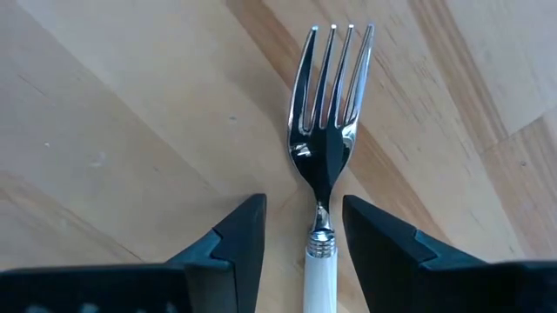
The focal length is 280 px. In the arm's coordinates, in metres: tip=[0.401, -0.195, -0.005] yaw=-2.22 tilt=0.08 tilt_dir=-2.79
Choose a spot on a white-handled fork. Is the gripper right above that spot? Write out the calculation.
White-handled fork: pixel (329, 165)
Where the gripper would land: (310, 204)
Error right in the image ≈ 0.005 m
Error up in the image ≈ 0.019 m
Image right, in the arm's axes = (cos(yaw), sin(yaw)) = (cos(-2.22), sin(-2.22)) = (-0.605, -0.797)
Image up, in the arm's axes = (-sin(yaw), cos(yaw)) = (0.797, -0.605)
Move = error right × image right + error up × image up = 0.005 × (-0.605, -0.797) + 0.019 × (0.797, -0.605) = (0.012, -0.015) m
New position = tip + move = (0.401, -0.195) + (0.012, -0.015) = (0.413, -0.210) m
Length of the move = √(0.012² + (-0.015)²) = 0.019 m
Lined up (within 0.02 m)? 0.019 < 0.02, so yes
